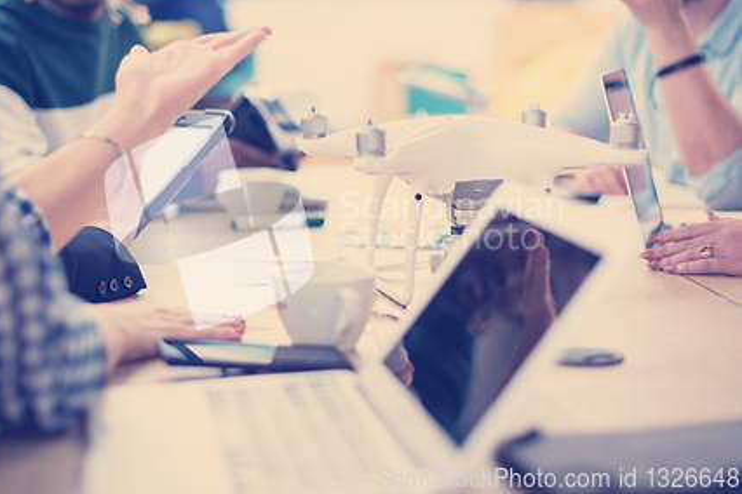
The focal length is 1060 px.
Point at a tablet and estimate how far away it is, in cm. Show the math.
Position in the image: (162, 169)
Edges: (112, 223), (222, 110)
Apparent span = √((222 − 112)² + (223 − 110)²) = 158 px
True span ≈ 18.8 cm
Distance from the camera = focal length × true span ÷ apparent span = 1060 × 18.8 ÷ 158 = 126.1 cm
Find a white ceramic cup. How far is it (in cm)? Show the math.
Position in the image: (331, 305)
Edges: (290, 334), (375, 273)
Apparent span = √((375 − 290)² + (334 − 273)²) = 105 px
True span ≈ 10.0 cm
Distance from the camera = focal length × true span ÷ apparent span = 1060 × 10.0 ÷ 105 = 101.0 cm
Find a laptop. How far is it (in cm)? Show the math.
Position in the image: (640, 171)
Edges: (612, 72), (652, 246)
Apparent span = √((652 − 612)² + (246 − 72)²) = 179 px
True span ≈ 22.3 cm
Distance from the camera = focal length × true span ÷ apparent span = 1060 × 22.3 ÷ 179 = 132.1 cm
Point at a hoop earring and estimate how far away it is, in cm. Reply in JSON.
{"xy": [124, 2], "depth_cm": 199.7}
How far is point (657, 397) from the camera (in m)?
0.924
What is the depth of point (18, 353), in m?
0.776
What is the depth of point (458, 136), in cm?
113.6
